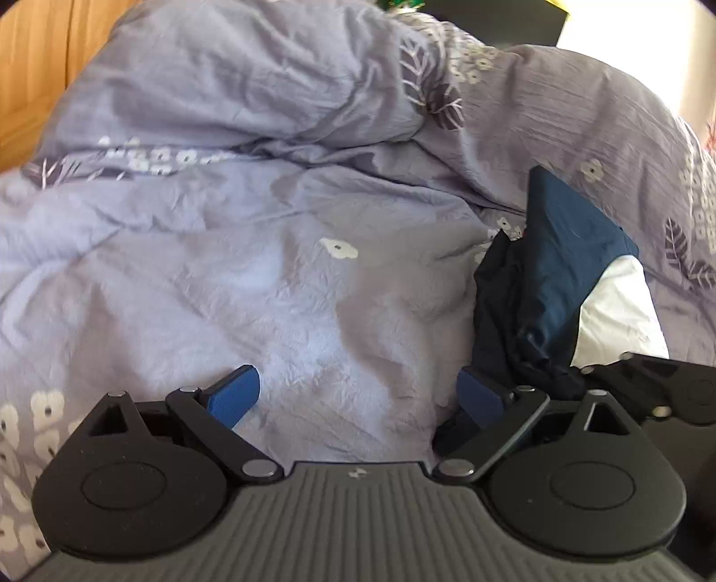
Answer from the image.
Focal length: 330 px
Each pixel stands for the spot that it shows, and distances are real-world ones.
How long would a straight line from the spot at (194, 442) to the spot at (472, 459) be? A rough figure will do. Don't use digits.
Seven centimetres.
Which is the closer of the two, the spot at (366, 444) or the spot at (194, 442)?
The spot at (194, 442).
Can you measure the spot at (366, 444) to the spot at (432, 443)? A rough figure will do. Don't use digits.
Six centimetres.
